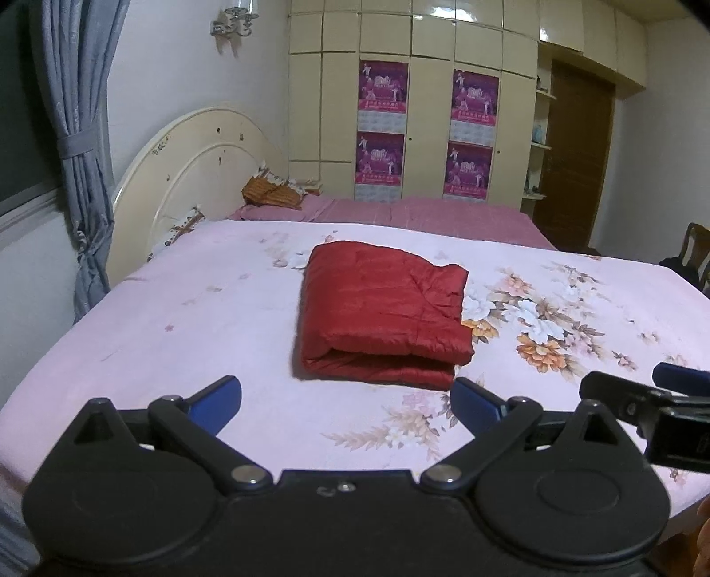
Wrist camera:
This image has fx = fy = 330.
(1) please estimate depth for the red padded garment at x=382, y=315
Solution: 0.43 meters.
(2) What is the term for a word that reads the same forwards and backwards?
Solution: A palindrome
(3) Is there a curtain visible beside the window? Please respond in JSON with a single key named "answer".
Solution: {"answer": "yes"}
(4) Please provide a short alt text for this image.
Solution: Folded red padded item on a floral bed
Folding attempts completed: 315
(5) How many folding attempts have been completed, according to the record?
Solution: 315 folding attempts
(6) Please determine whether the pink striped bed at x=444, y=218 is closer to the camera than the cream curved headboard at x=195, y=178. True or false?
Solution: False.
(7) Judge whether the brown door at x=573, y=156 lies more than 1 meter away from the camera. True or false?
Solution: True.
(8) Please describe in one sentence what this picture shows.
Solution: A folded red padded item lies on a bed with a pale pink floral sheet, with black gripper parts in the foreground and cream cabinets along the back wall of the bedroom.
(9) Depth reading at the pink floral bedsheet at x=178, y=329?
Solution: 0.49 meters.
